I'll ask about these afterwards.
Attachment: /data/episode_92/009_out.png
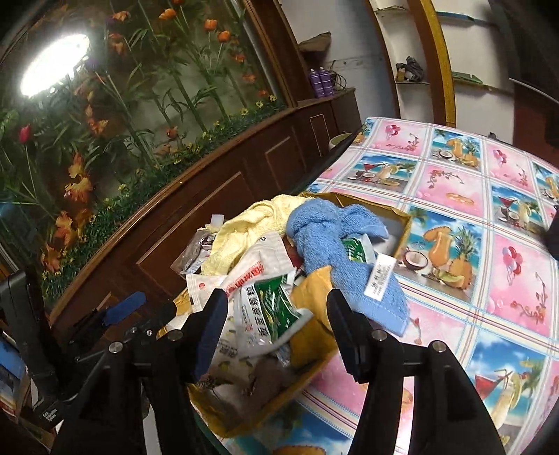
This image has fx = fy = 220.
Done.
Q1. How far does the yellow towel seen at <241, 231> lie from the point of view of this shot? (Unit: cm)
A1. Roughly 25.9 centimeters from the viewpoint.

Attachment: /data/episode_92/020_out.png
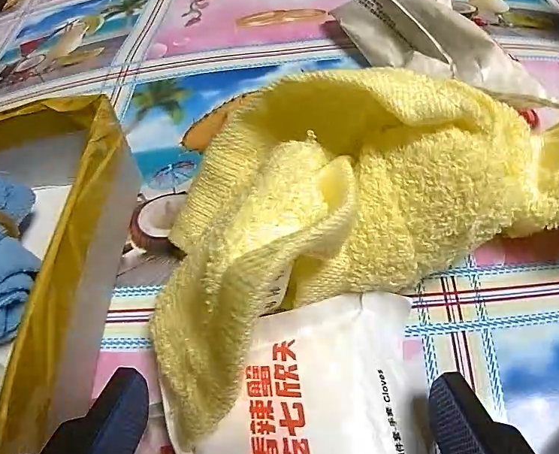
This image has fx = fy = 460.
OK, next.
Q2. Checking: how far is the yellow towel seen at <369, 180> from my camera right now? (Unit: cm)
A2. About 12.1 centimeters.

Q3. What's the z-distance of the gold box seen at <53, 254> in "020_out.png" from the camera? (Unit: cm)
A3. Maybe 11.2 centimeters.

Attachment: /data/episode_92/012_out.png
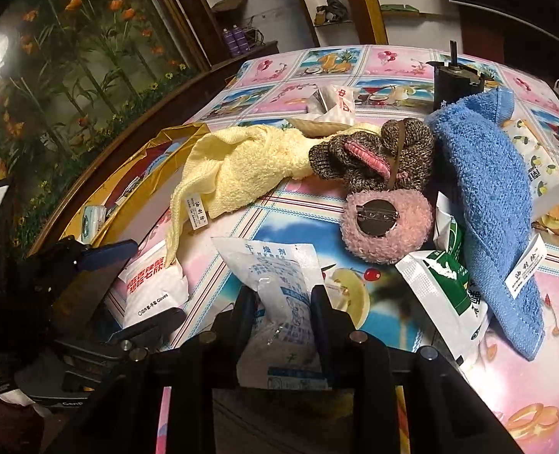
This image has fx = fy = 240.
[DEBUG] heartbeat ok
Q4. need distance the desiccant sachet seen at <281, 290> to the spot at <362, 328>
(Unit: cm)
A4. Best guess: 5.0 centimeters.

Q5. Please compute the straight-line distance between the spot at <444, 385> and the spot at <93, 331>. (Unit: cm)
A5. Around 27.0 centimeters.

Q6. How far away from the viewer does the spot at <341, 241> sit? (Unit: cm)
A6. Roughly 14.7 centimeters from the viewpoint.

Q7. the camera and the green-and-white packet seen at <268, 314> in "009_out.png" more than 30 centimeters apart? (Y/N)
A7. N.

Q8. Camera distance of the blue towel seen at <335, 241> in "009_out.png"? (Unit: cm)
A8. The blue towel seen at <335, 241> in "009_out.png" sits about 19.4 centimeters away.

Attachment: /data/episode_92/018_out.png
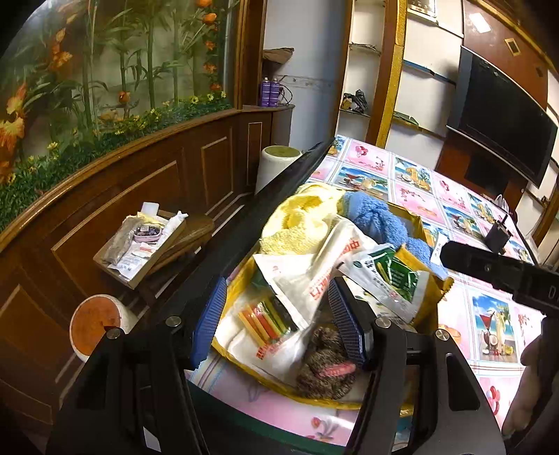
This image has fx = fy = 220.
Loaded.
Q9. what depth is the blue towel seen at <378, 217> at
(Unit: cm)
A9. Looks like 22.6 centimeters.

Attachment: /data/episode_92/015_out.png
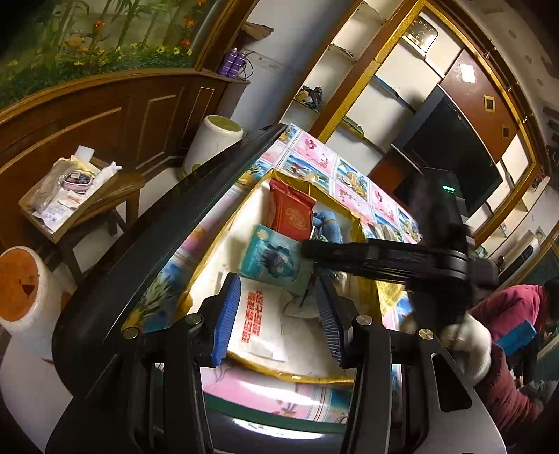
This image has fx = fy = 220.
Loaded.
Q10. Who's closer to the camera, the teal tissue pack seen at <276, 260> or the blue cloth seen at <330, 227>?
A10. The teal tissue pack is in front.

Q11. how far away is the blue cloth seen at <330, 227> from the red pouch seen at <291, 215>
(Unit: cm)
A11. Around 6.8 centimeters, point to point.

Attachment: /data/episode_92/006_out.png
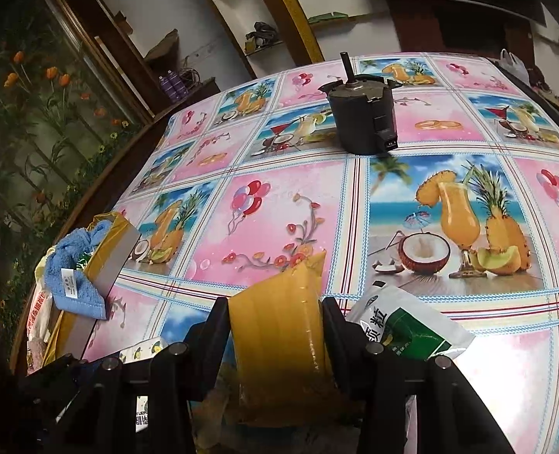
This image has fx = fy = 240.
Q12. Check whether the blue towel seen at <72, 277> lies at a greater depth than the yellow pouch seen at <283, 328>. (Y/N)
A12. Y.

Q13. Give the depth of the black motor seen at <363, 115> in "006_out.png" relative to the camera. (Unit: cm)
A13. The camera is 16.7 centimeters from the black motor seen at <363, 115> in "006_out.png".

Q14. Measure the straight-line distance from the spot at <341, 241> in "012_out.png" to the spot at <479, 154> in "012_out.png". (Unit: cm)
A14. I get 10.1 centimeters.

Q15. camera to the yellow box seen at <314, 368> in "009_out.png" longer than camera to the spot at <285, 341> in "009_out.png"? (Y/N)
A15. N.

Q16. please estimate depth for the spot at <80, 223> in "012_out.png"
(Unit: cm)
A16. Somewhere near 28.0 centimeters.

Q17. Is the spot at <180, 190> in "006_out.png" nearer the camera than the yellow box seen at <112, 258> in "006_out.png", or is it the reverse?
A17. The yellow box seen at <112, 258> in "006_out.png".

